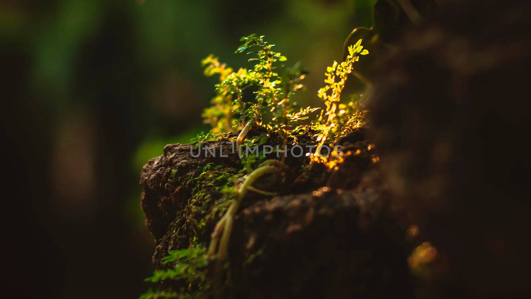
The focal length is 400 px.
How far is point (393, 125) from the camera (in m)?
0.14
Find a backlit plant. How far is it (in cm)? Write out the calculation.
Position in the image: (334, 98)
Opposite edges: (318, 160), (358, 40)
Span in the image = sqrt((358 - 318)^2 + (160 - 40)^2) = 126 px
Real span ≈ 6.8 cm
Depth = focal length * real span / span in the image = 400 * 6.8 / 126 = 21.6 cm
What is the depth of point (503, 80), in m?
0.12
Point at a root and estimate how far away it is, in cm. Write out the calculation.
Position in the image: (232, 211)
Opposite edges: (210, 257), (267, 160)
Span in the image = sqrt((267 - 210)^2 + (257 - 160)^2) = 113 px
Real span ≈ 4.9 cm
Depth = focal length * real span / span in the image = 400 * 4.9 / 113 = 17.3 cm
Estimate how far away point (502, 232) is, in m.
0.12
